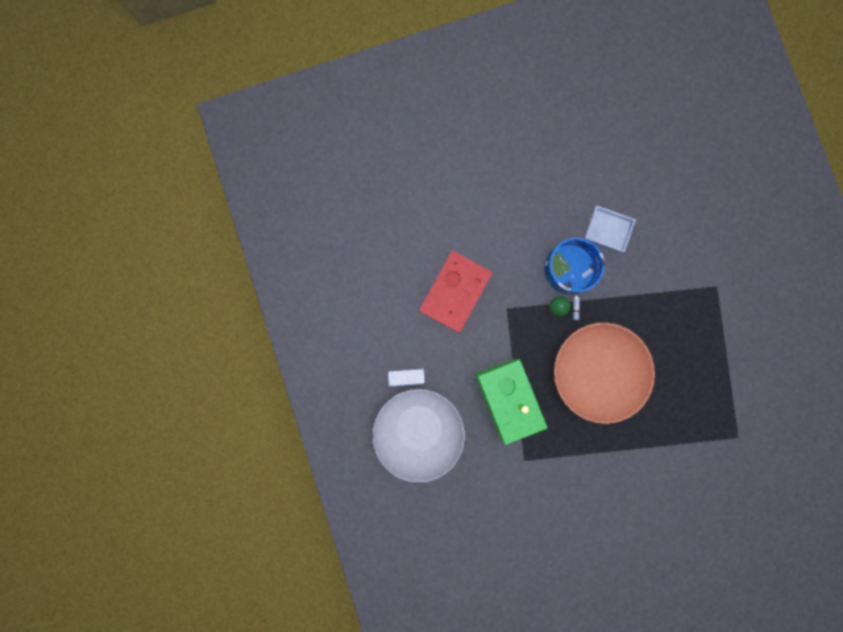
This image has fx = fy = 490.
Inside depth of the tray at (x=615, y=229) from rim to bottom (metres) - 0.015 m
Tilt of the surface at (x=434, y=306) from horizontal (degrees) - 0 degrees
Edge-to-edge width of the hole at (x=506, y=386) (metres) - 0.033 m
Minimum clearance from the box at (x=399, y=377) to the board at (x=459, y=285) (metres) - 0.096 m
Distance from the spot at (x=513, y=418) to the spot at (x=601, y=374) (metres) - 0.210 m
